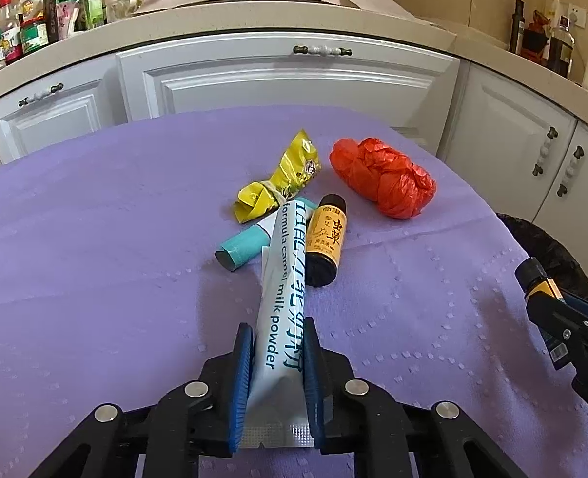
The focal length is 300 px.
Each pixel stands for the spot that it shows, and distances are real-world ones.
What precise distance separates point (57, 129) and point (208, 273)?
61.2cm

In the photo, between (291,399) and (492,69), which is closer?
(291,399)

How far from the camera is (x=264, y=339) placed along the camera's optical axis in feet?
0.34

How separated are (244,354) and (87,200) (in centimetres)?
22.4

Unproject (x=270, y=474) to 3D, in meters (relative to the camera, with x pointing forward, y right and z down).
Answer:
(0.091, -0.008, 0.093)

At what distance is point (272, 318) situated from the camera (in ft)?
0.36

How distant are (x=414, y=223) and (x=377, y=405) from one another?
0.555 feet

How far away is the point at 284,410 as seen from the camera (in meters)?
0.09

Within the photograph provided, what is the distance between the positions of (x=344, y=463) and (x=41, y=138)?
0.76 metres

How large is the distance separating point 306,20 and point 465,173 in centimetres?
55.5

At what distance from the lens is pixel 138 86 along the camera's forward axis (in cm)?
45.2

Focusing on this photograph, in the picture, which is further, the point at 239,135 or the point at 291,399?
the point at 239,135

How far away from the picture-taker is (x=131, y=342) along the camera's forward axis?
131mm

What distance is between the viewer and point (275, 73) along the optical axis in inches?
20.57

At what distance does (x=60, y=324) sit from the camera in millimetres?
131

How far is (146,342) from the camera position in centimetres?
13.2

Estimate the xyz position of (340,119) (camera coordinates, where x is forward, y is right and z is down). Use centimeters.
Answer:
(36.8, 6.2, -15.7)

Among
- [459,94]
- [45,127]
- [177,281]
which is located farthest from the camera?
[459,94]

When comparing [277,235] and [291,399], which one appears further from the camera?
[277,235]

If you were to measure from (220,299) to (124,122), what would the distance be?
549 millimetres

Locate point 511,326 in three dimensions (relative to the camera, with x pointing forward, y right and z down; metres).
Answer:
(0.147, 0.139, 0.052)

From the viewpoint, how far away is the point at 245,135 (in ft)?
1.03

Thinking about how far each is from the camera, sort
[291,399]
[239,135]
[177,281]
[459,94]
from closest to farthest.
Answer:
[291,399]
[177,281]
[239,135]
[459,94]
